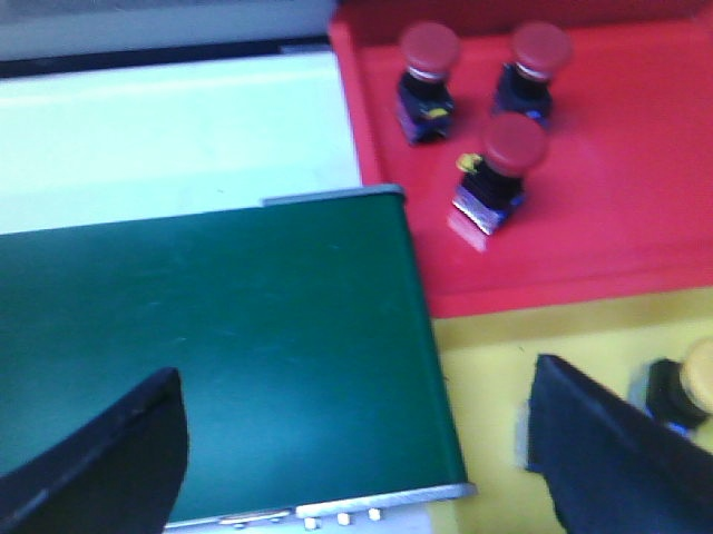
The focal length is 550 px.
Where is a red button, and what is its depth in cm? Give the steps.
Pixel: (516, 141)
Edges: (515, 112), (515, 176)
Apparent size = 176 − 112 = 64 px
Real size ≈ 3.8 cm
Distance = focal length × real size ÷ apparent size = 550 × 3.8 ÷ 64 = 32.7 cm
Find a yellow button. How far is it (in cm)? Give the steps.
Pixel: (696, 369)
Edges: (696, 343), (696, 405)
Apparent size = 405 − 343 = 62 px
Real size ≈ 3.0 cm
Distance = focal length × real size ÷ apparent size = 550 × 3.0 ÷ 62 = 26.6 cm
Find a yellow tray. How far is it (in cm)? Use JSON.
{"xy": [613, 336], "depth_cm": 34.3}
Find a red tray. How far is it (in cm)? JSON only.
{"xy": [615, 217], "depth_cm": 37.9}
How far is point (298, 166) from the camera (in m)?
0.396
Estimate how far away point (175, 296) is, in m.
0.275
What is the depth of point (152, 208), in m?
0.378
